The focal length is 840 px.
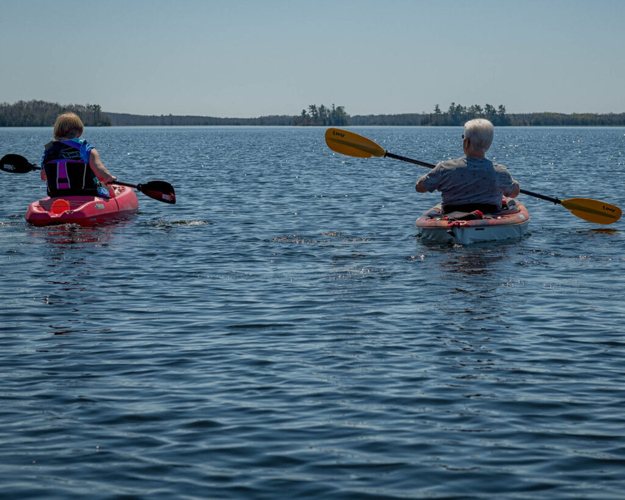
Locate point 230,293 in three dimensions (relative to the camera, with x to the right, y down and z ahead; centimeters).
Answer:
(-90, 48, 919)

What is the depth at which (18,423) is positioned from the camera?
17.2 ft

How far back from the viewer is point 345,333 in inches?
292

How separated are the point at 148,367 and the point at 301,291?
10.2 ft

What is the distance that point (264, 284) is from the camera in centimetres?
974

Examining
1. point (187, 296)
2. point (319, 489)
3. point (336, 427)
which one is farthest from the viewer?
point (187, 296)

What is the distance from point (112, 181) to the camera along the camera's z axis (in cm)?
1454

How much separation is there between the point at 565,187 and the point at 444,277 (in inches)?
673

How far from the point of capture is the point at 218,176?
31.8 meters

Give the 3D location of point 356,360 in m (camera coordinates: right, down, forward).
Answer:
(0.34, 0.86, 6.55)

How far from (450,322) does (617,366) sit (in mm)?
1700

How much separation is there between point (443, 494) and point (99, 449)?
198 cm

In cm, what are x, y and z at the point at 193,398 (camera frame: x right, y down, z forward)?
(-81, 101, 568)

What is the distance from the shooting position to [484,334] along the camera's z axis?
24.0 feet

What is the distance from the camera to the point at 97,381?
6.07 metres

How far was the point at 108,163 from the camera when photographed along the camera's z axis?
4269 centimetres

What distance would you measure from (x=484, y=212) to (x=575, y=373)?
6.53 metres

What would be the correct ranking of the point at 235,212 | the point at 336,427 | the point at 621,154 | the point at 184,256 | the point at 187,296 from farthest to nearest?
the point at 621,154
the point at 235,212
the point at 184,256
the point at 187,296
the point at 336,427

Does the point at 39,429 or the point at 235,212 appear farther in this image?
the point at 235,212

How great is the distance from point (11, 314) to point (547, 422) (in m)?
5.29

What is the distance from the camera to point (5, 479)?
4.43m

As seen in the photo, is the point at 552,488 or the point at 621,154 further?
the point at 621,154

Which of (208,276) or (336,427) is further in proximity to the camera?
(208,276)
